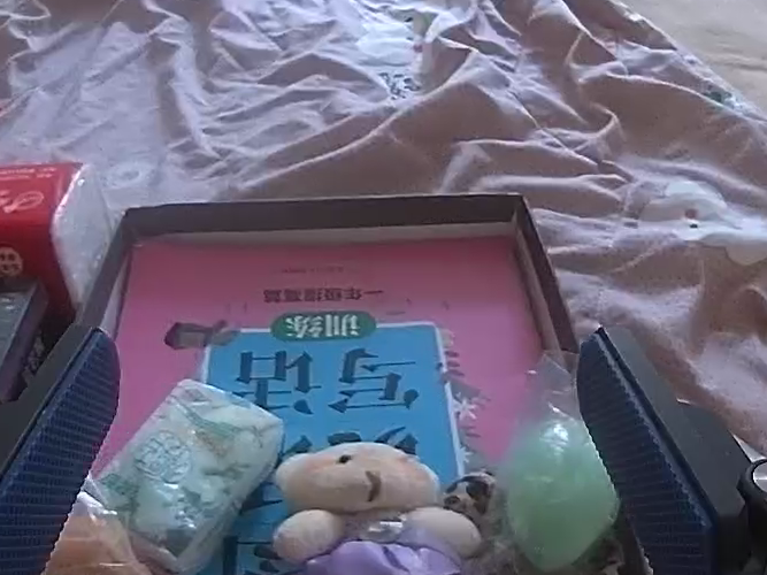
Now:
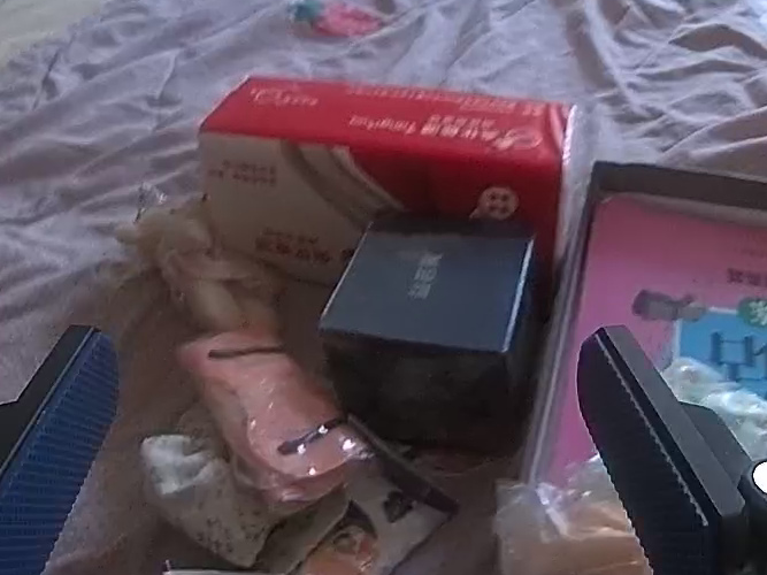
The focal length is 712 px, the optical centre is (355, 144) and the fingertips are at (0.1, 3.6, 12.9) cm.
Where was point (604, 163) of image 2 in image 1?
[136, 210]
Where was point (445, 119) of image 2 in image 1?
out of view
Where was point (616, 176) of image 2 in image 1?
[148, 220]
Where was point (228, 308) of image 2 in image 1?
out of view
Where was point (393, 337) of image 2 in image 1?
out of view
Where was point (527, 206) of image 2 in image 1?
[30, 261]
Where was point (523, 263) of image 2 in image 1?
[20, 312]
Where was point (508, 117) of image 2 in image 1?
[23, 183]
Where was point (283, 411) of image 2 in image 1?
out of view
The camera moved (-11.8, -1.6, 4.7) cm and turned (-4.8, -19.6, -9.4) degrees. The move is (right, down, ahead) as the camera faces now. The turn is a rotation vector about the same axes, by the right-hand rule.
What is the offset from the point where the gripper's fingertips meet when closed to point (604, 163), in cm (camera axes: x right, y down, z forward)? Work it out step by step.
Match in image 1: (136, 210)
Lens distortion: too large to triangulate
Estimated depth: about 35.2 cm
Right of the camera: about 12.9 cm
Down from the camera: about 1.0 cm
Offset = (right, down, depth) - fingertips = (12.9, 1.0, 35.2) - (0.1, 3.6, 12.9) = (12.8, -2.6, 22.3) cm
Would closing now pinch that exact spot? no
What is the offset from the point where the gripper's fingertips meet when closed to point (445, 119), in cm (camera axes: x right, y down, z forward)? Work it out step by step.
Match in image 1: out of view, so can't triangulate
Estimated depth: about 32.9 cm
Right of the camera = (x - centre x) * depth / focal length = (445 - 355) * 32.9 / 712 = 4.2 cm
Down from the camera = (y - centre y) * depth / focal length = (119 - 144) * 32.9 / 712 = -1.2 cm
Offset = (right, down, depth) - fingertips = (4.2, -1.2, 32.9) - (0.1, 3.6, 12.9) = (4.1, -4.8, 20.0) cm
Would closing now pinch that exact spot? no
